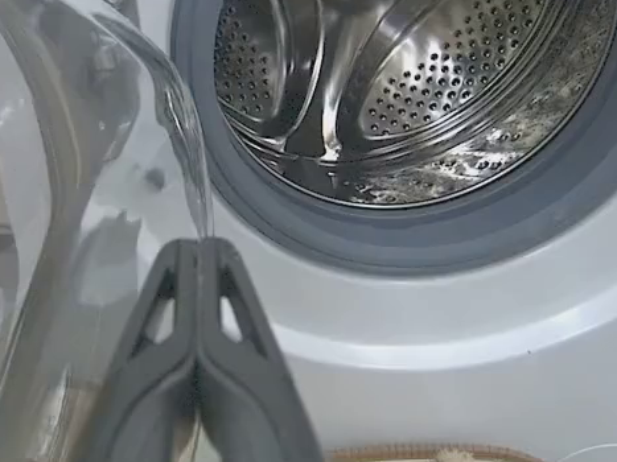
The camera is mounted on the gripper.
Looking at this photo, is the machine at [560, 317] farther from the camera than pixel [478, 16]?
No

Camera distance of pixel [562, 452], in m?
Roughly 0.608 metres

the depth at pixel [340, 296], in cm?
Roughly 52.9 centimetres

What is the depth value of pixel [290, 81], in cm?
Roughly 81.3 centimetres

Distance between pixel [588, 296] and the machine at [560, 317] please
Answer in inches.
Roughly 1.0 inches

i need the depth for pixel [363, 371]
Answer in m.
Roughly 0.548 metres

